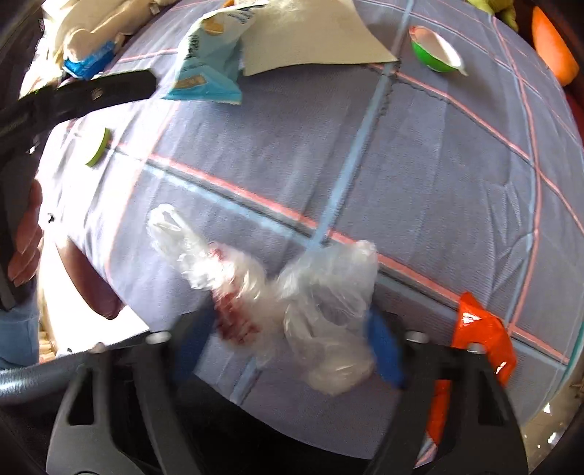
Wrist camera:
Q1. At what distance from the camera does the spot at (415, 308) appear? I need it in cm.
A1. 11.2 centimeters.

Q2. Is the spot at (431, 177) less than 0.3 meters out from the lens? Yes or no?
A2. Yes.

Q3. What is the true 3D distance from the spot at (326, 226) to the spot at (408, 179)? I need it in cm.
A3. 6.0 centimeters.

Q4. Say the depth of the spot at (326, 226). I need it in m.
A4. 0.128 meters.

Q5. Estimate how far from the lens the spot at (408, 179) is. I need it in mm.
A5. 122 millimeters.

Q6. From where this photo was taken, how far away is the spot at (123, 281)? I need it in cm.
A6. 15.1 centimeters.

